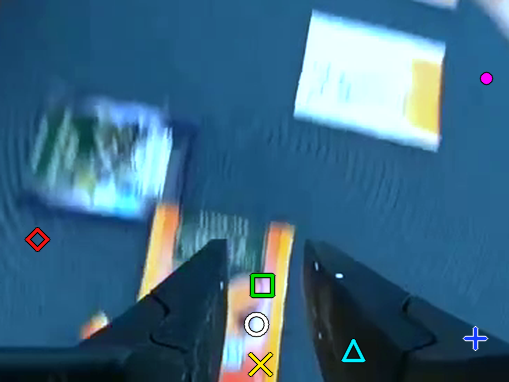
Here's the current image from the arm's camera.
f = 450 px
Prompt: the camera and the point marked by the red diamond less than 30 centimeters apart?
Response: yep

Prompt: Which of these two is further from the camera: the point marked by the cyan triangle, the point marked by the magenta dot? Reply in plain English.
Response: The point marked by the magenta dot, by depth.

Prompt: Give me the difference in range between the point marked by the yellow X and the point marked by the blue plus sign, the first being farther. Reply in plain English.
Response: 13.6 centimeters, approximately.

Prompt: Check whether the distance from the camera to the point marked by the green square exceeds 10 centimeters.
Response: yep

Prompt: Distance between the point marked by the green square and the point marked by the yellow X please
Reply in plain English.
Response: About 3.5 centimeters.

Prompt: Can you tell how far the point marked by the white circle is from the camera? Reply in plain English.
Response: About 20.6 centimeters from the camera.

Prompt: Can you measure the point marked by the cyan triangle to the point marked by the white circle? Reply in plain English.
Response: Best guess: 13.2 centimeters.

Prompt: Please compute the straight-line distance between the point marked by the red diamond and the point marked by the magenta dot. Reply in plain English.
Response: The distance is about 27.2 centimeters.

